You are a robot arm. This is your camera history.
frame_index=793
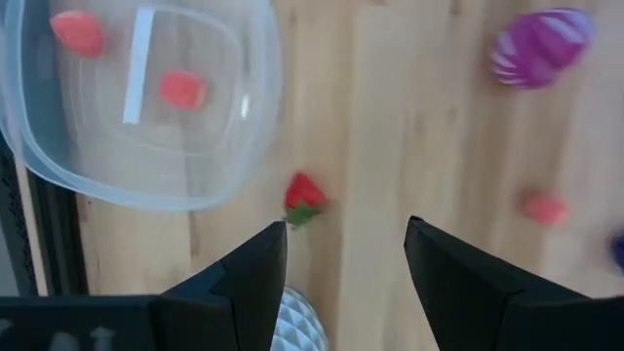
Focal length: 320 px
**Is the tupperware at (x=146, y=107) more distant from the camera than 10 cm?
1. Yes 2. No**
1.

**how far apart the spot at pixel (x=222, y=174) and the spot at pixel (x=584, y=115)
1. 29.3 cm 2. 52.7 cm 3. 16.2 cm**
1.

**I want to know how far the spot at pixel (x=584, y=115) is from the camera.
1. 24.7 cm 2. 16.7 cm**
1.

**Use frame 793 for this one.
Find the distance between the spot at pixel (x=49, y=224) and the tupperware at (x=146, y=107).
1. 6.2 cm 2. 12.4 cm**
2.

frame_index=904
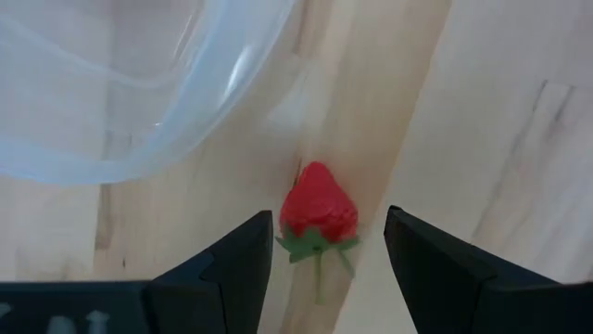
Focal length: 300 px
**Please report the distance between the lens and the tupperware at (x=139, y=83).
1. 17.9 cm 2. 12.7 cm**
2.

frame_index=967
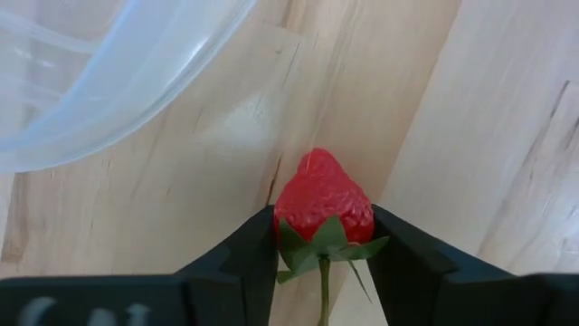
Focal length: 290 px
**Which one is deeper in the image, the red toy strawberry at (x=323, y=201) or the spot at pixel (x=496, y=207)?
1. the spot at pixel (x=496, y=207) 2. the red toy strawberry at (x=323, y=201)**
1.

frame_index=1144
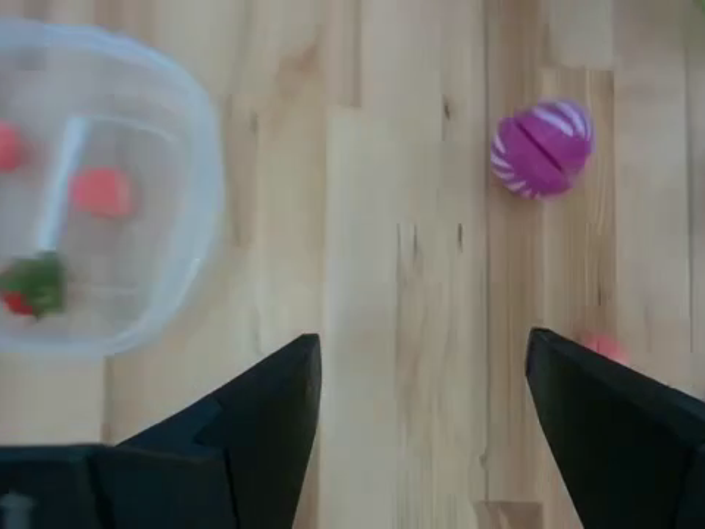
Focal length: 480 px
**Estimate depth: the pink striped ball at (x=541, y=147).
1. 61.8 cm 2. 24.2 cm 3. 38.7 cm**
2.

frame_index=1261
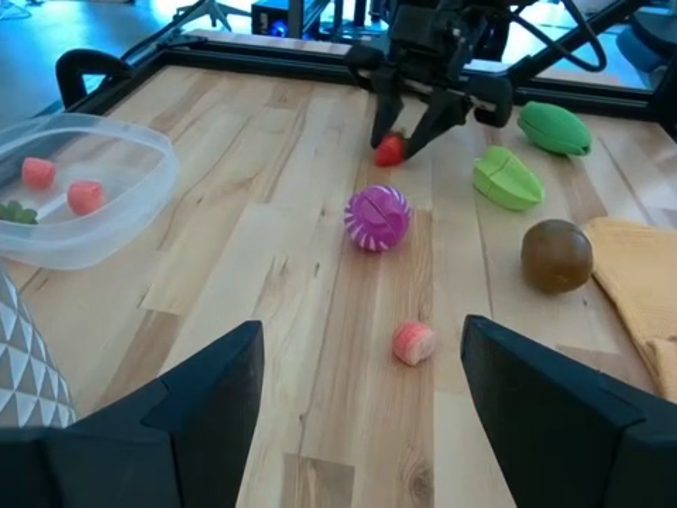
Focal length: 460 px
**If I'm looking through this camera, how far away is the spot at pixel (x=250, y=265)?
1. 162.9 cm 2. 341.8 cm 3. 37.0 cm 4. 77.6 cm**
3.

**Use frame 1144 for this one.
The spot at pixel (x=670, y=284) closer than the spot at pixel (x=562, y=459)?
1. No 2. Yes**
1.

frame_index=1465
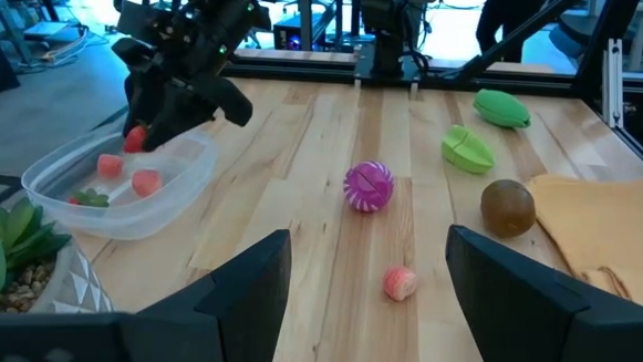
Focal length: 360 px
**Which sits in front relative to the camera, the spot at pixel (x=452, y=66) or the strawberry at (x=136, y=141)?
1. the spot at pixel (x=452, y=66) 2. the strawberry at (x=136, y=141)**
2.

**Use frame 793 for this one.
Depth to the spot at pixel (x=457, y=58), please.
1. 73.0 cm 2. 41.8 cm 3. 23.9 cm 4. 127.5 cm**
3.

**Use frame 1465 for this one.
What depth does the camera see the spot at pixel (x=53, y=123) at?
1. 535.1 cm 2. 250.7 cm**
2.

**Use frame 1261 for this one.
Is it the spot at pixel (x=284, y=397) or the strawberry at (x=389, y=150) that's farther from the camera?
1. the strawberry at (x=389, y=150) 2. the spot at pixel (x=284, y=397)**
1.

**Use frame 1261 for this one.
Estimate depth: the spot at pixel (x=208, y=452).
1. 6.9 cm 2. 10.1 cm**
1.

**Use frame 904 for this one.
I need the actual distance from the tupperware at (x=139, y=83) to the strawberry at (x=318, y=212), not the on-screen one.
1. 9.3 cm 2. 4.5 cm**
1.

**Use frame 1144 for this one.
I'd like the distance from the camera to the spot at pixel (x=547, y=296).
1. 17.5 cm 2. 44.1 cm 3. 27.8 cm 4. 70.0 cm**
3.

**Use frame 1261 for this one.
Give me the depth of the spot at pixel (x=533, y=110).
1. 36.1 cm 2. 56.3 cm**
2.

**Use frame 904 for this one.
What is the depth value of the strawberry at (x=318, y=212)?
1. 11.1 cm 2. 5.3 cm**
1.

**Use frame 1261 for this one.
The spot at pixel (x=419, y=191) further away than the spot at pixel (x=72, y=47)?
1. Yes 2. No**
2.

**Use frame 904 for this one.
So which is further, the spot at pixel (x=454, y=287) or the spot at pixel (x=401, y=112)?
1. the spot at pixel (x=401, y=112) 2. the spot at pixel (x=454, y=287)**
1.

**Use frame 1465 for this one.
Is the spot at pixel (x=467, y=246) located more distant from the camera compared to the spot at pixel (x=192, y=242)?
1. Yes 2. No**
2.

